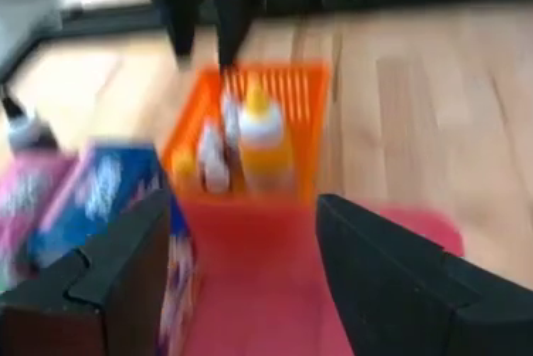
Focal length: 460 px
If this image is rotated 90 degrees counterclockwise, would the black cap near (x=14, y=111) end up below or above the gripper? -> below
If a sideways scanning beam hits the small bottle near (x=265, y=149) after the black cap near (x=14, y=111), is it travelling toward the right or left? -> right
